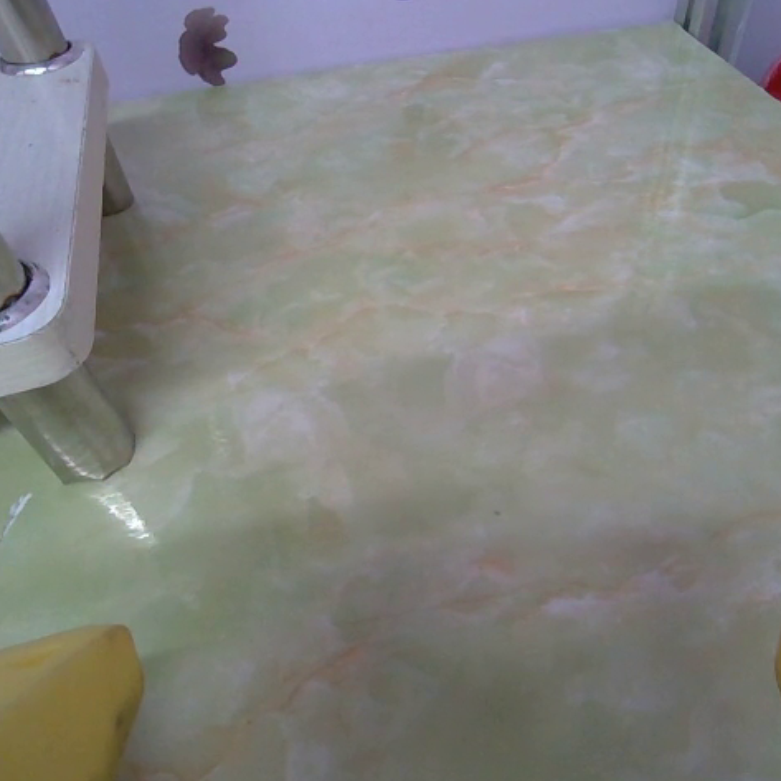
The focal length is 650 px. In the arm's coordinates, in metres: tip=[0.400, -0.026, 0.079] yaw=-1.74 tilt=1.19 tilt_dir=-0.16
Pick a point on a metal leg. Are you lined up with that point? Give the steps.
Metal leg: at (66, 418)
Going straight down, the gripper lands at: (469, 769)
Error right in the image: about -0.109 m
Error up in the image: about 0.082 m
Image right, in the arm's axes = (cos(yaw), sin(yaw)) = (cos(-1.74), sin(-1.74)) = (-0.168, -0.986)
Image up, in the arm's axes = (-sin(yaw), cos(yaw)) = (0.986, -0.168)
Move = error right * image right + error up * image up = -0.109 * (-0.168, -0.986) + 0.082 * (0.986, -0.168) = (0.099, 0.094) m
Goal = tip + move = (0.400, -0.026) + (0.099, 0.094) = (0.499, 0.068) m
Distance to move = sqrt(0.099^2 + 0.094^2) = 0.137 m
Lined up (within 0.02 m)? 0.137 >= 0.02, so no
